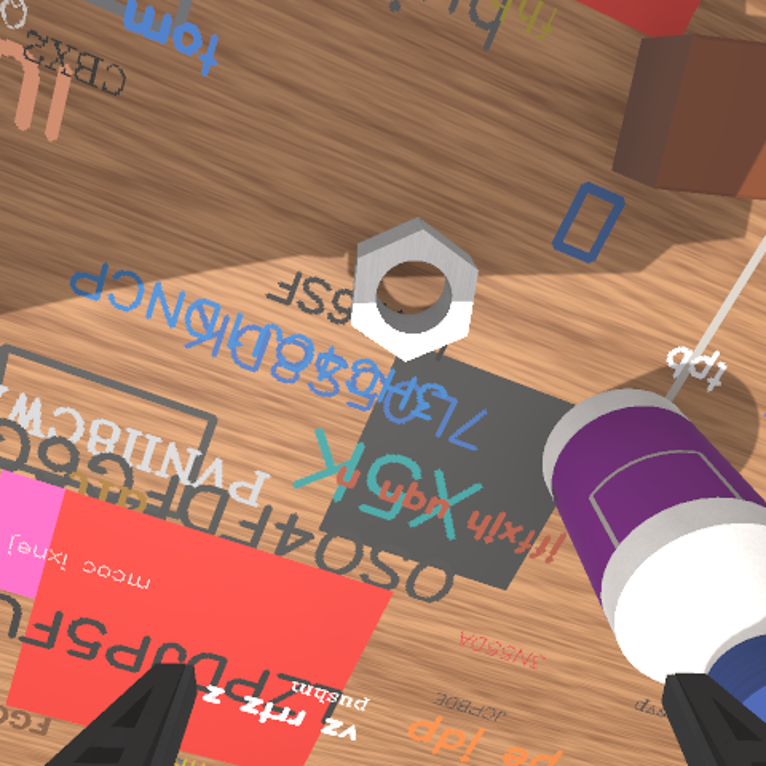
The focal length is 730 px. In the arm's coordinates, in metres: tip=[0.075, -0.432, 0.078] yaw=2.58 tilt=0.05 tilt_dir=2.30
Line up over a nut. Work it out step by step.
Nut: pixel (430, 321)
Where the gripper would land: (387, 341)
Offset right in the picture ≈ 0.014 m
Offset up in the picture ≈ 0.004 m
Picture right, in the arm's axes = (cos(yaw), sin(yaw)) = (cos(2.58), sin(2.58)) = (-0.846, 0.533)
Picture up, in the arm's axes = (-sin(yaw), cos(yaw)) = (-0.533, -0.846)
Move = offset right · picture right + offset up · picture up = 0.014 · (-0.846, 0.533) + 0.004 · (-0.533, -0.846) = (-0.014, 0.004) m
Goal = tip + move = (0.075, -0.432) + (-0.014, 0.004) = (0.061, -0.428) m
Distance to move = √((-0.014)² + 0.004²) = 0.015 m
Lined up already (within 0.02 m)? 0.015 < 0.02, so yes
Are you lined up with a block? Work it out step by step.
Block: pixel (722, 115)
Where the gripper would land: (387, 341)
Offset right in the picture ≈ 0.089 m
Offset up in the picture ≈ 0.070 m
Picture right, in the arm's axes = (cos(yaw), sin(yaw)) = (cos(2.58), sin(2.58)) = (-0.846, 0.533)
Picture up, in the arm's axes = (-sin(yaw), cos(yaw)) = (-0.533, -0.846)
Move = offset right · picture right + offset up · picture up = 0.089 · (-0.846, 0.533) + 0.070 · (-0.533, -0.846) = (-0.113, -0.012) m
Goal = tip + move = (0.075, -0.432) + (-0.113, -0.012) = (-0.038, -0.444) m
Distance to move = √((-0.113)² + (-0.012)²) = 0.114 m
Lined up (within 0.02 m)? 0.114 ≥ 0.02, so no
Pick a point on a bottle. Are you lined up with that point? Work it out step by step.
Bottle: pixel (696, 564)
Where the gripper would land: (387, 341)
Offset right in the picture ≈ 0.077 m
Offset up in the picture ≈ -0.036 m
Picture right, in the arm's axes = (cos(yaw), sin(yaw)) = (cos(2.58), sin(2.58)) = (-0.846, 0.533)
Picture up, in the arm's axes = (-sin(yaw), cos(yaw)) = (-0.533, -0.846)
Move = offset right · picture right + offset up · picture up = 0.077 · (-0.846, 0.533) + (-0.036) · (-0.533, -0.846) = (-0.046, 0.071) m
Goal = tip + move = (0.075, -0.432) + (-0.046, 0.071) = (0.029, -0.361) m
Distance to move = √((-0.046)² + 0.071²) = 0.085 m
Lined up (within 0.02 m)? 0.085 ≥ 0.02, so no
